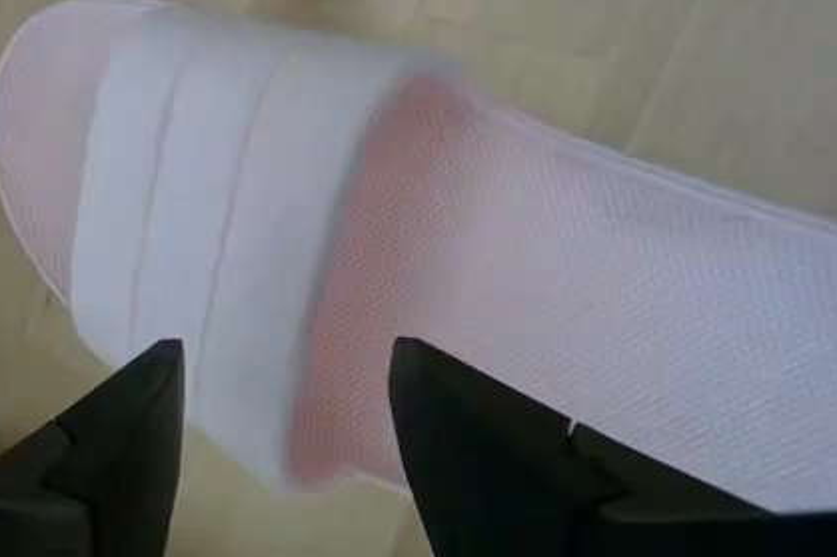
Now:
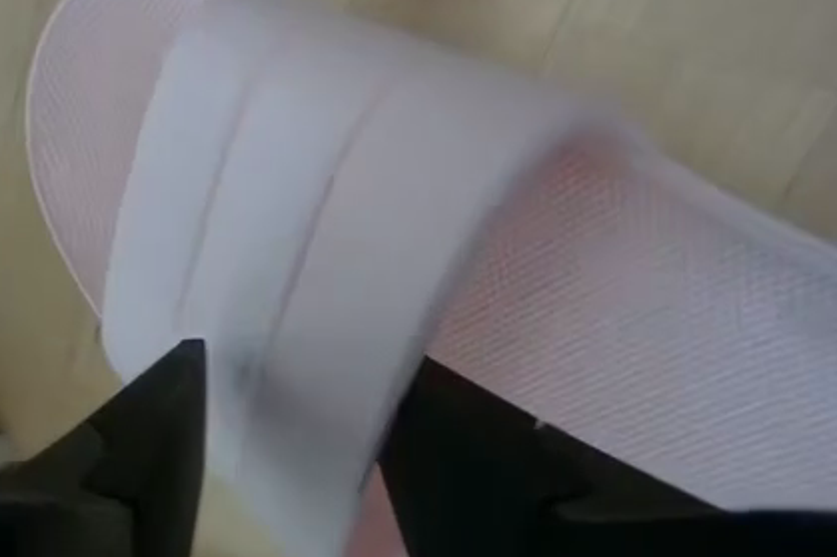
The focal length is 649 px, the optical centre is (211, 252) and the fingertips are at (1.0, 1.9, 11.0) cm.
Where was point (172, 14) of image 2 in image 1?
[110, 35]
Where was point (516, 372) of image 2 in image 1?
[405, 298]
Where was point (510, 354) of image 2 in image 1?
[396, 283]
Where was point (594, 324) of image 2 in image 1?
[458, 246]
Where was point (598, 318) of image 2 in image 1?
[460, 239]
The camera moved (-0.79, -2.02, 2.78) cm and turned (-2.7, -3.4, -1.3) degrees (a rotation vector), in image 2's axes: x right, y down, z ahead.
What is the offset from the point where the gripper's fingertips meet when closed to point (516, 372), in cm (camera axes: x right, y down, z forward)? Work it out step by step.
Match in image 1: (405, 298)
Lens distortion: small
Without the rotation = (405, 298) rotated by (2.7, 3.4, 1.3) degrees = (446, 273)
Parallax in y = 273 - 372 = -99 px
Pixels from centre = 273 - 252 = 21 px
Depth = (focal length * move down - pixels from centre * move ahead) / parallax = (649 * (-2.02) - 21 * 2.78) / (-99) = (-1310.98 - 58.38) / (-99) = -1369.36 / (-99) = 13.8 cm
Right of the camera = (x - centre x) * depth / focal length = (516 - 211) * 13.8 / 649 = 6.5 cm
Down from the camera = (y - centre y) * depth / focal length = (372 - 252) * 13.8 / 649 = 2.6 cm
From the fingertips = (right, down, depth) - fingertips = (6.5, 2.6, 13.8) - (1.0, 1.9, 11.0) = (5.5, 0.7, 2.8) cm
Would the fingertips close on that exact spot? no
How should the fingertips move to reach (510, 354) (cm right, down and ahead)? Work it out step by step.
Match in image 1: (396, 283)
Lens distortion: small
Without the rotation = (396, 283) rotated by (2.7, 3.4, 1.3) degrees = (438, 257)
Parallax in y = 257 - 354 = -97 px
Pixels from centre = 257 - 252 = 5 px
Depth = (focal length * move down - pixels from centre * move ahead) / parallax = (649 * (-2.02) - 5 * 2.78) / (-97) = (-1310.98 - 13.9) / (-97) = -1324.88 / (-97) = 13.7 cm
Right of the camera = (x - centre x) * depth / focal length = (510 - 211) * 13.7 / 649 = 6.3 cm
Down from the camera = (y - centre y) * depth / focal length = (354 - 252) * 13.7 / 649 = 2.2 cm
From the fingertips = (right, down, depth) - fingertips = (6.3, 2.2, 13.7) - (1.0, 1.9, 11.0) = (5.3, 0.3, 2.7) cm
Would the fingertips close on that exact spot? no
